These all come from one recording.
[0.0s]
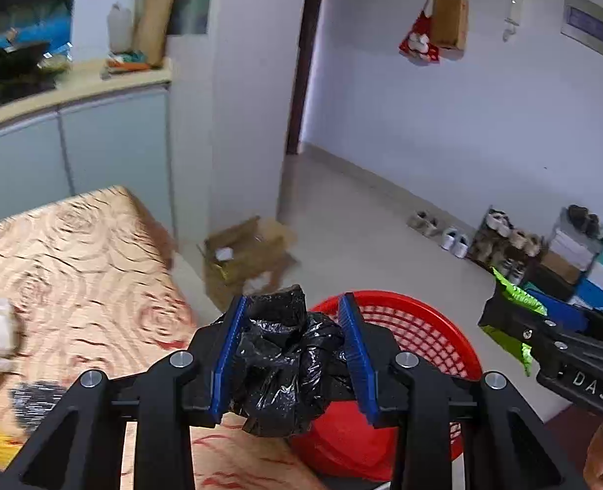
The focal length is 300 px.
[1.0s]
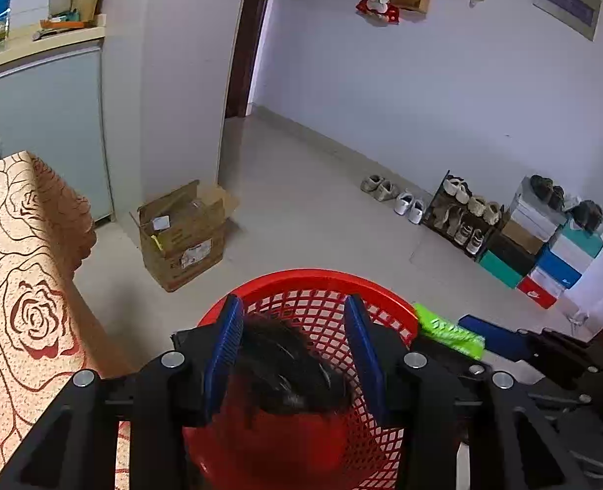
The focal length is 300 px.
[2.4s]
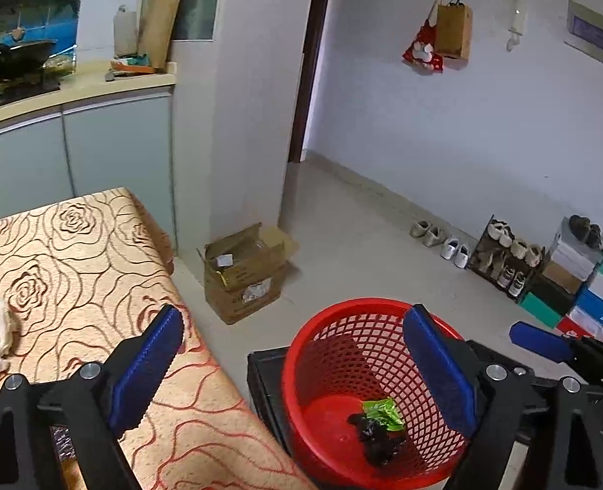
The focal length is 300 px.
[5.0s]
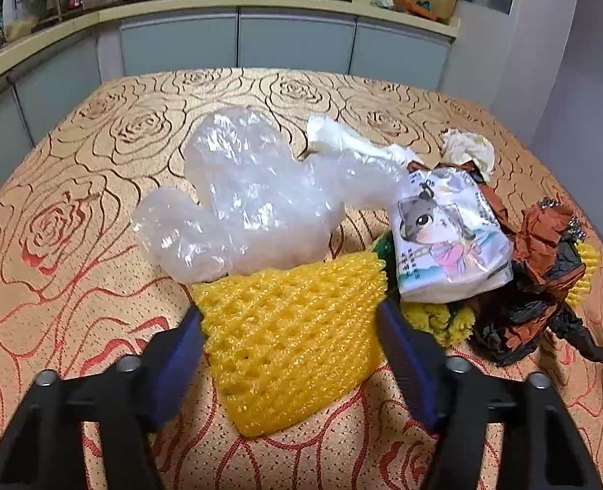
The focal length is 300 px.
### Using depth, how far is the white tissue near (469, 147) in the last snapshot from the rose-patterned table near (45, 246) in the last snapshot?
Approx. 33.3 cm.

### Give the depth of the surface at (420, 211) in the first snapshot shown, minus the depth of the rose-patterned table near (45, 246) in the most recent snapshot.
163.2 cm.

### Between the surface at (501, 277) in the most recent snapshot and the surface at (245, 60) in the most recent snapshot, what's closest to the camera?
The surface at (501, 277) in the most recent snapshot.

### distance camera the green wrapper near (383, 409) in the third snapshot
Approx. 34.8 cm.

